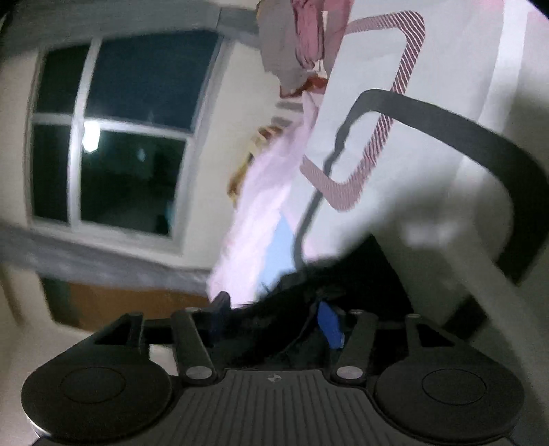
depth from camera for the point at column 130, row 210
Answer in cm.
Looks like 167.6 centimeters.

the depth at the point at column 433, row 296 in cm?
I'd estimate 15.2 centimeters.

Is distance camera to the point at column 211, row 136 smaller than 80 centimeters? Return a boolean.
False

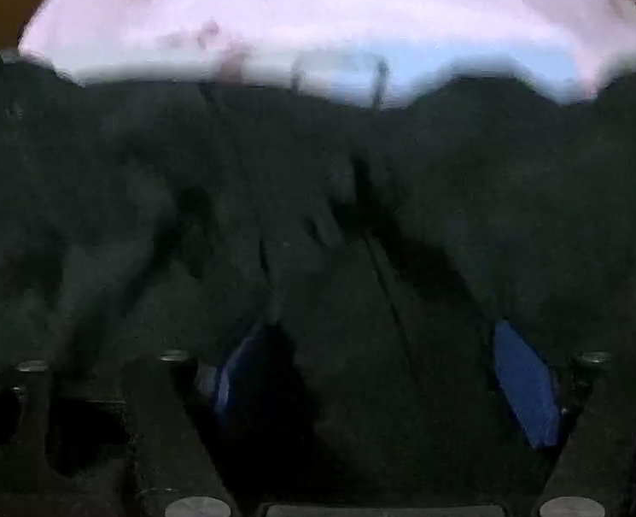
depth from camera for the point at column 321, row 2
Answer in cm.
Looks like 60.3 centimeters.

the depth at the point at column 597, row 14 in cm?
I'd estimate 60.7 centimeters.

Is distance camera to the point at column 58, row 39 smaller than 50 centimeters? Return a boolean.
False

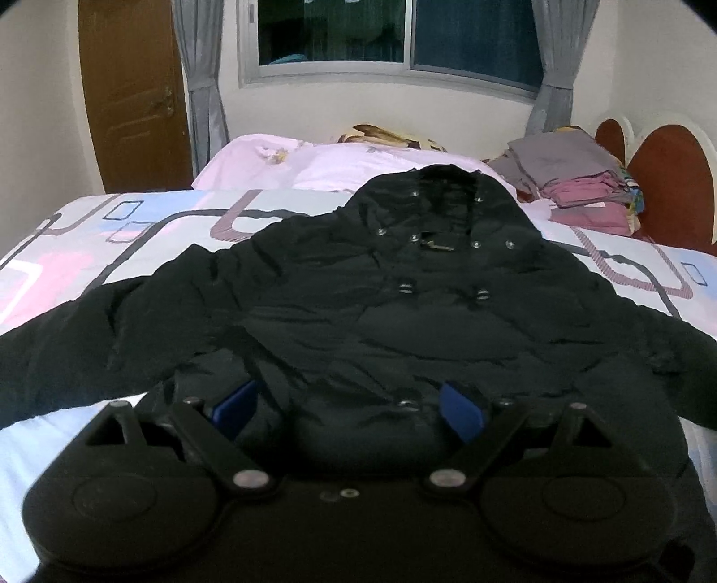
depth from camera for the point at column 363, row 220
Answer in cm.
Looks like 39.0 centimeters.

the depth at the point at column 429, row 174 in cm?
I'd estimate 53.6 centimeters.

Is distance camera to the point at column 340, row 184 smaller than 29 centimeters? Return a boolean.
False

